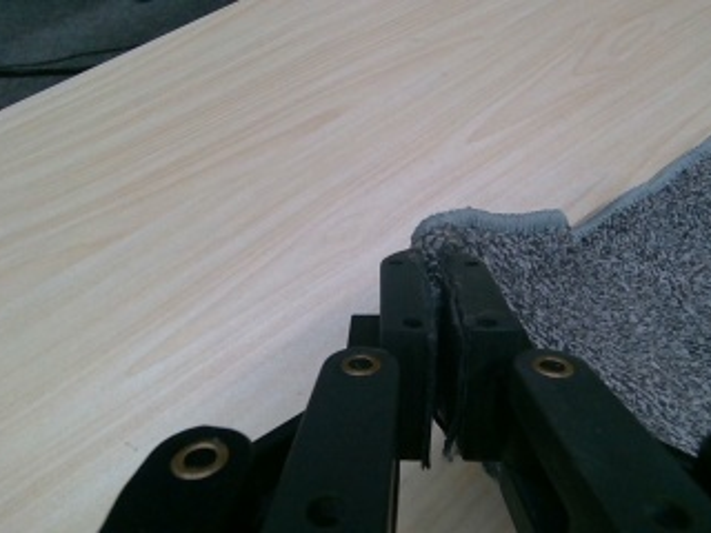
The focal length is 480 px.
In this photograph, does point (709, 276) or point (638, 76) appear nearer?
point (709, 276)

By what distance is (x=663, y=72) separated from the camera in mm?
238

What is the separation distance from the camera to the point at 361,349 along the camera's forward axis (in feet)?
0.26

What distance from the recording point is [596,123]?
0.745 feet

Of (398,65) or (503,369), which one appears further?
(398,65)

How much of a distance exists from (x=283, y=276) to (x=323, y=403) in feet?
0.47

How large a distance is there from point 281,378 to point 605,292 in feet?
0.43

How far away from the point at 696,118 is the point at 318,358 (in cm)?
21.2

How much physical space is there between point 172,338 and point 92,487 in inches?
2.27

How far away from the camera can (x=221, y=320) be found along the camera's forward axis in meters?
0.20

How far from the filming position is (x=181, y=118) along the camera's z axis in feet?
0.84

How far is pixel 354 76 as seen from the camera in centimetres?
25.9

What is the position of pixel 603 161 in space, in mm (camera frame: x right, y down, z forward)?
(115, -49, 216)

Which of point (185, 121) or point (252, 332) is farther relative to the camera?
point (185, 121)

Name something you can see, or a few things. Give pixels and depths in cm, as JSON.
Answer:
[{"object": "cloth", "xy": [696, 289], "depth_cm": 18.1}]

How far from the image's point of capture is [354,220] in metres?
0.22

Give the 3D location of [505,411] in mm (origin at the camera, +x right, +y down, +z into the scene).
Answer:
(25, 25, 80)

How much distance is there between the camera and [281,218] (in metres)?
0.22
